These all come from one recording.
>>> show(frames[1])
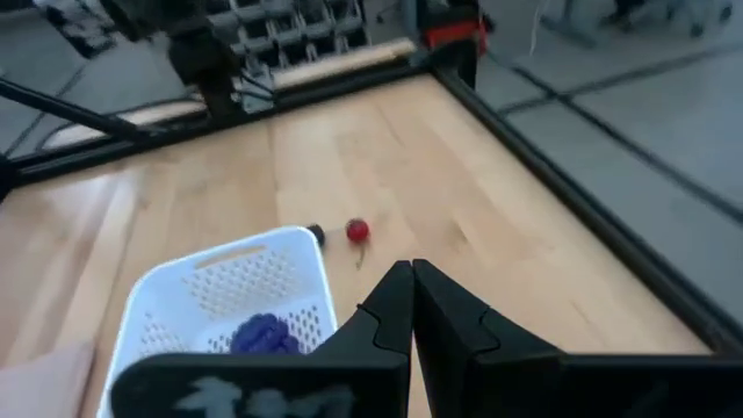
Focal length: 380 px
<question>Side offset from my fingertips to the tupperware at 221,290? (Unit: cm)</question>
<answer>left 14.5 cm</answer>
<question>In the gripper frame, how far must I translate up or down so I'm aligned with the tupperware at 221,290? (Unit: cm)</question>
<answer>down 12.5 cm</answer>
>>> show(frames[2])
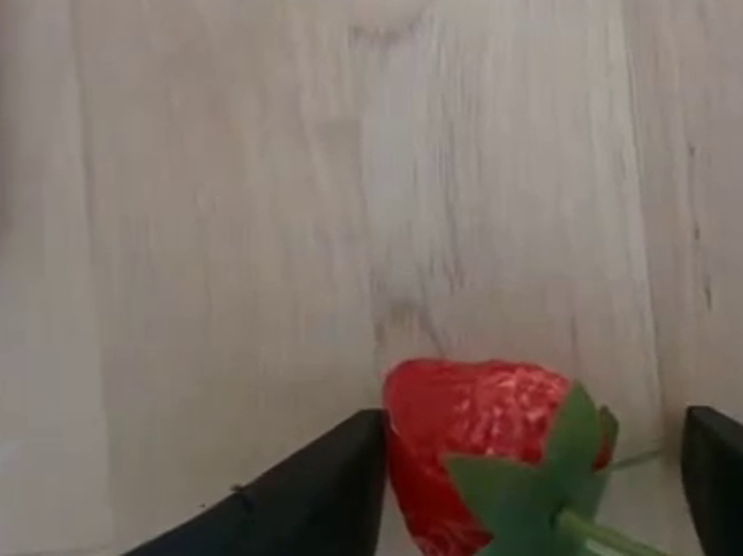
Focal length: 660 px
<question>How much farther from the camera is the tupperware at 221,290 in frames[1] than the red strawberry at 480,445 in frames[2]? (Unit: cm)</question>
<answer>24.5 cm</answer>
